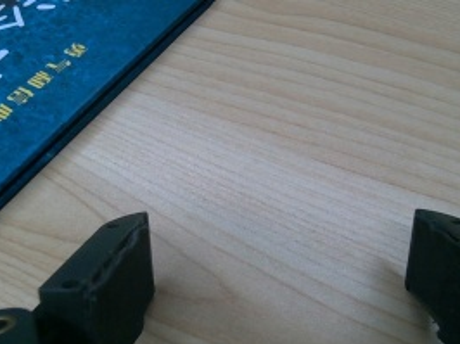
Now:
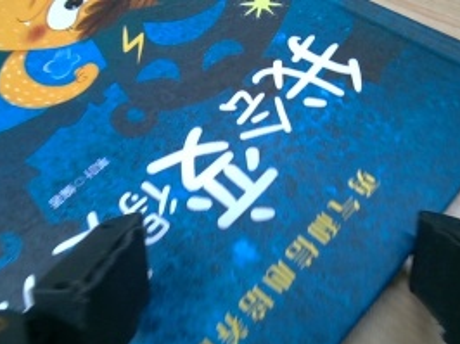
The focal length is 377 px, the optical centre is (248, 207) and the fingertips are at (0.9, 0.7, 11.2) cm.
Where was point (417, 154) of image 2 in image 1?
[119, 29]
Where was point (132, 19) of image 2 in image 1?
out of view
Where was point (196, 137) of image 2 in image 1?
out of view
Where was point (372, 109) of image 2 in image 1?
[90, 7]
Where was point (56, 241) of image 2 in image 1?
out of view
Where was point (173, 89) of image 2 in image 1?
out of view
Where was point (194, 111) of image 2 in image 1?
out of view
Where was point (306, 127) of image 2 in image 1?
[36, 22]
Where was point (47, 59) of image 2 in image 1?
out of view
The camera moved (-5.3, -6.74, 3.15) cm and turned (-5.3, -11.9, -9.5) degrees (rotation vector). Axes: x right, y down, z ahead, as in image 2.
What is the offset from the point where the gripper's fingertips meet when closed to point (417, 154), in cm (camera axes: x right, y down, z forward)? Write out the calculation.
Match in image 1: (119, 29)
Lens distortion: small
Without the rotation = (119, 29) rotated by (5.3, 11.9, 9.5) degrees = (231, -20)
Shift in x = 231 − 417 = -186 px
Pixels from centre = 231 − 248 = -17 px
Depth = (focal length × move right − pixels from centre × move ahead) / shift = (377 × (-5.3) − (-17) × 3.15) / (-186) = (-1998.1 − (-53.55)) / (-186) = -1944.55 / (-186) = 10.5 cm
Right of the camera = (x − centre x) × depth / focal length = (417 − 248) × 10.5 / 377 = 4.7 cm
Down from the camera = (y − centre y) × depth / focal length = (154 − 207) × 10.5 / 377 = -1.5 cm
From the fingertips = (right, down, depth) − fingertips = (4.7, -1.5, 10.5) − (0.9, 0.7, 11.2) = (3.8, -2.2, -0.7) cm
If I closed now, would that point be between the fingertips? no
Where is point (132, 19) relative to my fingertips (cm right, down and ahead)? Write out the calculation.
Match in image 1: out of view, so can't triangulate
Depth ≈ 16.3 cm
Right of the camera = (x − centre x) × depth / focal length = (132 − 248) × 16.3 / 377 = -5.0 cm
Down from the camera = (y − centre y) × depth / focal length = (19 − 207) × 16.3 / 377 = -8.1 cm
From the fingertips = (right, down, depth) − fingertips = (-5.0, -8.1, 16.3) − (0.9, 0.7, 11.2) = (-5.9, -8.8, 5.1) cm
If I closed now, would that point be between the fingertips? no
